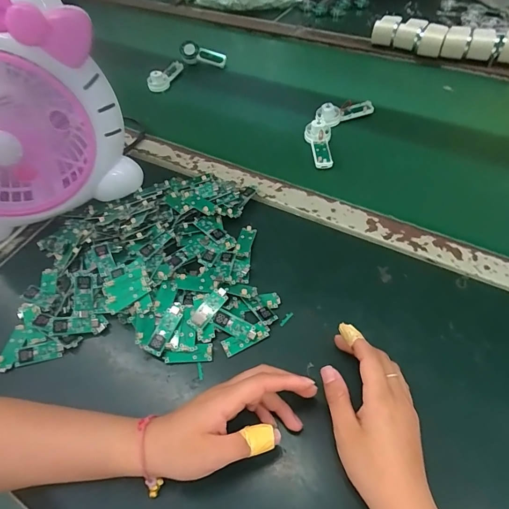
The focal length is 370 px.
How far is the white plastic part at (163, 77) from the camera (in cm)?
71.6
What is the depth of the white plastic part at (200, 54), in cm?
74.5
